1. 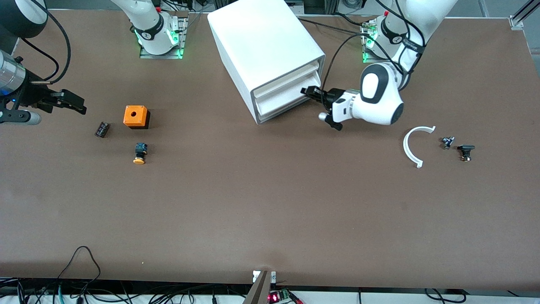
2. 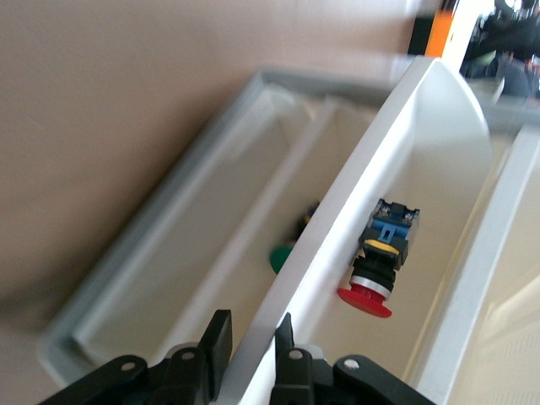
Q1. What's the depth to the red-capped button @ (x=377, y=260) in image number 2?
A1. Somewhere near 18cm.

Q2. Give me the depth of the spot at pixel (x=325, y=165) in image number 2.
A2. Maybe 28cm.

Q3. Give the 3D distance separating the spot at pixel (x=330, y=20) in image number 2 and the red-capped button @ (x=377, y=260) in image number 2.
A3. It comes to 30cm.

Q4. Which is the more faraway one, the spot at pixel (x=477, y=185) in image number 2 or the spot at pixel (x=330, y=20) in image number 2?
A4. The spot at pixel (x=330, y=20) in image number 2 lies farther out.

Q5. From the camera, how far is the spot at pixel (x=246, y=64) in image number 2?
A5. Its depth is about 28cm.

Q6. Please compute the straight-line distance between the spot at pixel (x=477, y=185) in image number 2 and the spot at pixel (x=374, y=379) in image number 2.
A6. I'd say 20cm.

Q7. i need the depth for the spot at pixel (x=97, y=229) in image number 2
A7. That's 23cm.

